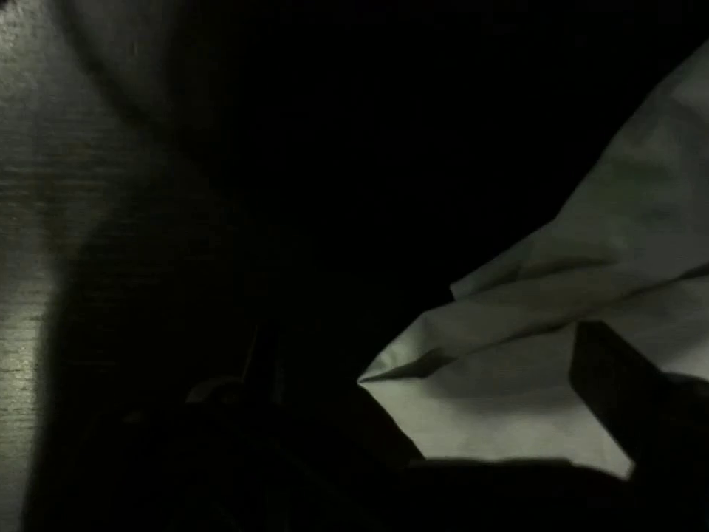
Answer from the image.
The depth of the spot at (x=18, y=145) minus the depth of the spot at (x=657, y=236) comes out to -4.6 cm.
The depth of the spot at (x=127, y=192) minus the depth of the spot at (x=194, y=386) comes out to -4.6 cm.
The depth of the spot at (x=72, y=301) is 20.2 cm.
